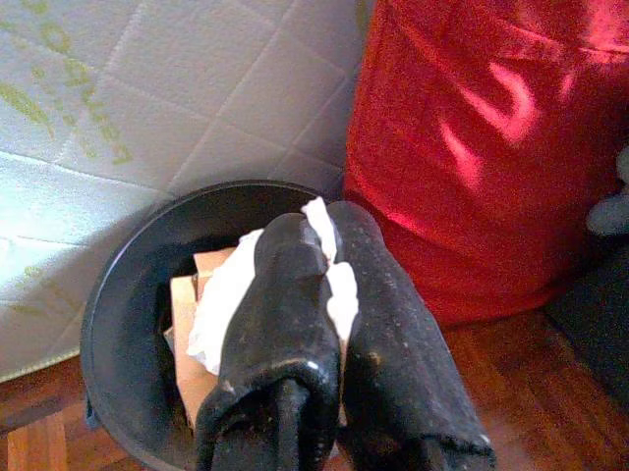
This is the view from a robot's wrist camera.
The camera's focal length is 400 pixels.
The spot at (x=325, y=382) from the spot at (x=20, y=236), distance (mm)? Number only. 407
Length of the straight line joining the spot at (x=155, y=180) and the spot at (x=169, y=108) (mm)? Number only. 81
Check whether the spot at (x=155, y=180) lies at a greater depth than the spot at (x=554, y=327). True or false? False
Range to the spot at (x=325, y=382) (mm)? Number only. 54
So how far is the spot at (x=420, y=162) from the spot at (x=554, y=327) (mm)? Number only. 467
